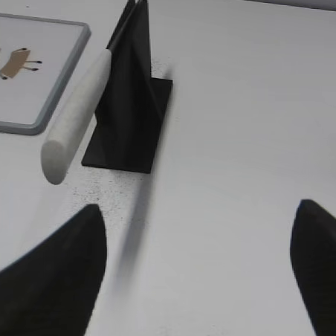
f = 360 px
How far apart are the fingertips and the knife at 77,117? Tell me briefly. Something like 17.7 centimetres.
